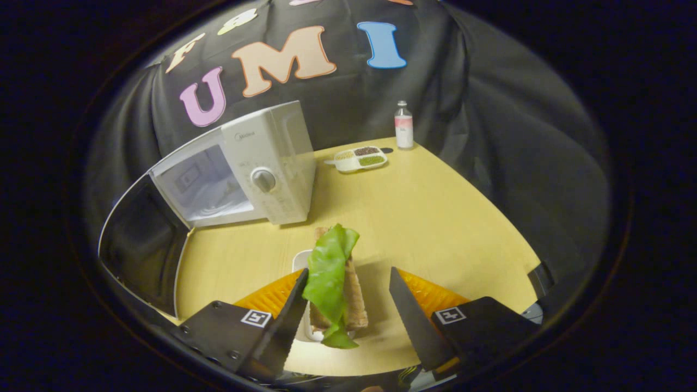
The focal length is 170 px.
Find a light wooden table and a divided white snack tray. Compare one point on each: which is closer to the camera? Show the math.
Light wooden table: pixel (435, 218), depth ~ 30.3 cm
Divided white snack tray: pixel (360, 158), depth ~ 52.6 cm
Compare the depths: 30.3 < 52.6
Answer: light wooden table
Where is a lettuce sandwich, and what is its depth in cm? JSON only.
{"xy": [333, 282], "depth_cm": 11.3}
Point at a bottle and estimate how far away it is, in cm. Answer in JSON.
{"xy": [403, 125], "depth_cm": 49.1}
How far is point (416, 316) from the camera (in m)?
0.074
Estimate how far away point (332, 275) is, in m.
0.119
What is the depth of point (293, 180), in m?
0.295
